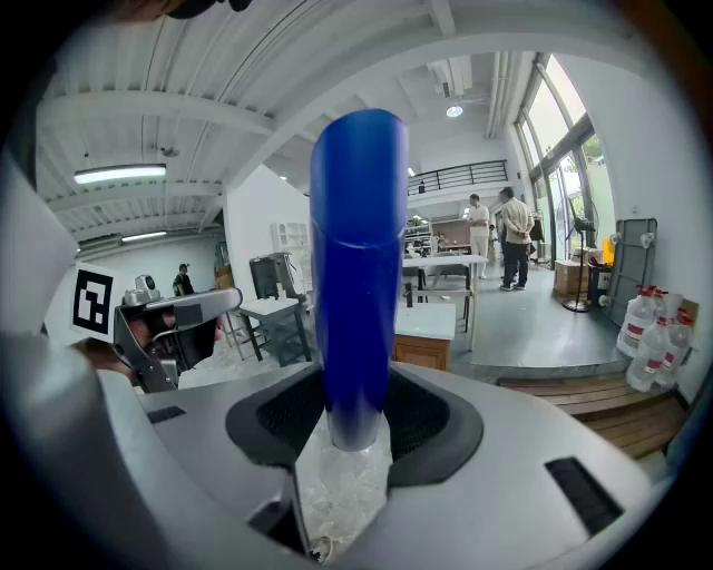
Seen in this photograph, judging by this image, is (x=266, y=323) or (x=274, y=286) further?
(x=274, y=286)

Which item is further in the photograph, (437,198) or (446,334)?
(437,198)

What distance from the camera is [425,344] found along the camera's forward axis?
79.0cm

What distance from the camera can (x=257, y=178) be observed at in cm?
323.9

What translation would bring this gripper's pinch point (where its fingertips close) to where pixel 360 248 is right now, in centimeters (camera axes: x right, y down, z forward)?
(0.8, -6.4, -5.3)

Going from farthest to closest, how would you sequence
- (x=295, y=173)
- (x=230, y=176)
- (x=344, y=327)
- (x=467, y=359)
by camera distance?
(x=295, y=173)
(x=230, y=176)
(x=467, y=359)
(x=344, y=327)

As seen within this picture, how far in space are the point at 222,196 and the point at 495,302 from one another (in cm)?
464.8

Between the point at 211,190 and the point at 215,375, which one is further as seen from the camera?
the point at 211,190

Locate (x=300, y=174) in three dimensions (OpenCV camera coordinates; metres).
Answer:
(-2.654, -5.039, 6.792)

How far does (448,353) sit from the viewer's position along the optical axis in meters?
0.78

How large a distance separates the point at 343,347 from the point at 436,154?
288.30 inches

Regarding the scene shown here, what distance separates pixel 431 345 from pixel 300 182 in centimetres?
862.1

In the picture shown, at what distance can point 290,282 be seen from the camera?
9.250ft

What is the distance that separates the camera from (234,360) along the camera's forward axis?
1.91m

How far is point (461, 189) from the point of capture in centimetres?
474.9

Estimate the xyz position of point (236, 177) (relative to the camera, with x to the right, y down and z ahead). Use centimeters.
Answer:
(-182.5, -159.2, 197.1)

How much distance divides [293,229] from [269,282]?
6.896 feet

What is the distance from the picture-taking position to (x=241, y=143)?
1.58 metres

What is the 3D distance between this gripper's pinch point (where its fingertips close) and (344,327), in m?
0.06

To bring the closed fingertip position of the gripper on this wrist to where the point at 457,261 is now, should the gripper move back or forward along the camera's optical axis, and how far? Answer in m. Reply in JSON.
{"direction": "forward", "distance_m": 1.014}

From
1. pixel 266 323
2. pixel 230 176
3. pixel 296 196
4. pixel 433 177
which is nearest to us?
pixel 266 323

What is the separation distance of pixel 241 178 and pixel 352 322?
3.13 metres

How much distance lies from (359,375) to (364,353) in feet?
0.04

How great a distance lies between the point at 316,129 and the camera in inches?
188.26

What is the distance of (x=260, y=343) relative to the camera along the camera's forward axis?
2.13 meters

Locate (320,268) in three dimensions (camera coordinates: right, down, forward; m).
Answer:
(-0.013, -0.005, 0.060)

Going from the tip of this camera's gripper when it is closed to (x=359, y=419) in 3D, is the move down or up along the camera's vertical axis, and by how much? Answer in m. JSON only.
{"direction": "down", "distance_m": 0.024}
